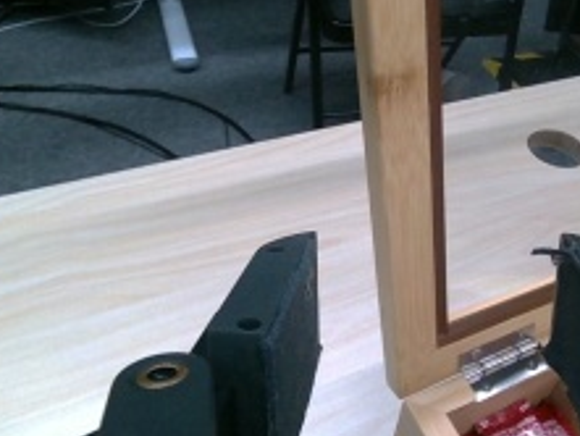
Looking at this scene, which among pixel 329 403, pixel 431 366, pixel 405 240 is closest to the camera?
pixel 405 240

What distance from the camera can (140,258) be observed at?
0.365 m

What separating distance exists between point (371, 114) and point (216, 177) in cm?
25.9

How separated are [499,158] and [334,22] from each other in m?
0.953

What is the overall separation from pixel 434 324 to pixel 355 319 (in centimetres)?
12.4

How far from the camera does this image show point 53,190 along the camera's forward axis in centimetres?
41.1

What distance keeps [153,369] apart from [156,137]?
4.769ft

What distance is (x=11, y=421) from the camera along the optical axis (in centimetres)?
29.3

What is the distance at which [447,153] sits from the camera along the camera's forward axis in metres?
0.191

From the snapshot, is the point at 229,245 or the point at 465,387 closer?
the point at 465,387

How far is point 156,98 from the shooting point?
5.244ft

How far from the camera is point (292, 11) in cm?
196.3

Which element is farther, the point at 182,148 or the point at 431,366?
the point at 182,148

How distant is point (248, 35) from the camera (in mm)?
1842

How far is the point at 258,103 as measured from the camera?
1584 mm

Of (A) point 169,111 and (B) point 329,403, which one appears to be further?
(A) point 169,111

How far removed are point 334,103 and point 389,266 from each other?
1435 mm

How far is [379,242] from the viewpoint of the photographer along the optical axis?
0.192m

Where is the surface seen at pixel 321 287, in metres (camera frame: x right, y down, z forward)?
(0.020, 0.042, 0.345)

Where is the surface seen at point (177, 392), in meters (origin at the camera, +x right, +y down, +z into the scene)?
(-0.013, 0.020, 0.067)

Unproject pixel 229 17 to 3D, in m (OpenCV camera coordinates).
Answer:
(-0.183, -0.642, 1.930)

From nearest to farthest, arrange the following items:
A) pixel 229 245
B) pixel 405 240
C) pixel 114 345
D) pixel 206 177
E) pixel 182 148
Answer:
pixel 405 240 < pixel 114 345 < pixel 229 245 < pixel 206 177 < pixel 182 148
